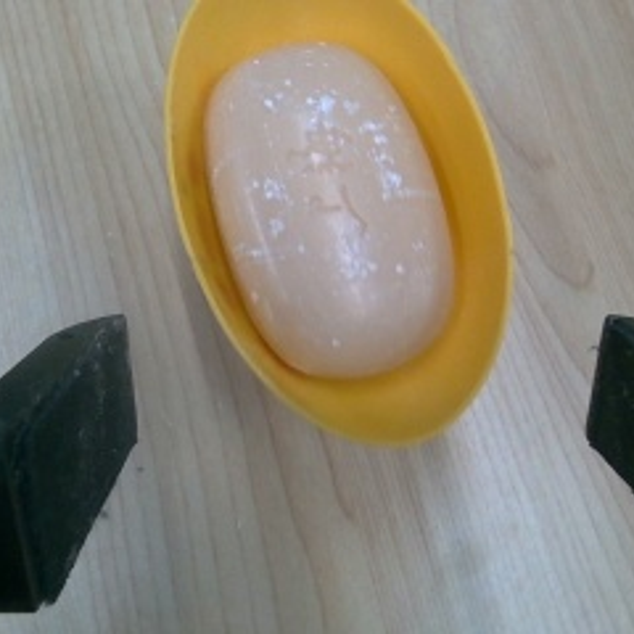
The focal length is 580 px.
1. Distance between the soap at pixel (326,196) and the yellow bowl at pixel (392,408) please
roughly 0.052 m
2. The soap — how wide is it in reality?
roughly 0.055 m
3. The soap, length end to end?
roughly 0.086 m
